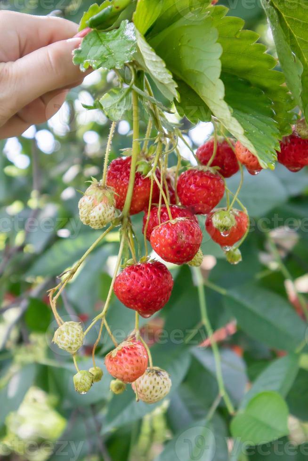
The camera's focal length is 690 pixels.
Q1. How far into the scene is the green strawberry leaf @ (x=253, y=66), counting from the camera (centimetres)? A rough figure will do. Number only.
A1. 34

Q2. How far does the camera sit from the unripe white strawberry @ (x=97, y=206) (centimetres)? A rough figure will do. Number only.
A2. 34

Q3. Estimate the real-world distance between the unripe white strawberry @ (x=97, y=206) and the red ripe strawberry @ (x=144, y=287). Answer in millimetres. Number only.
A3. 46

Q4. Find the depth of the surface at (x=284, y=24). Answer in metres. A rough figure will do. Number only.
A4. 0.34

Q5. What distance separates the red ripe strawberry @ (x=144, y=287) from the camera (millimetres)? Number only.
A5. 340

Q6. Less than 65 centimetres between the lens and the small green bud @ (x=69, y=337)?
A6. Yes.

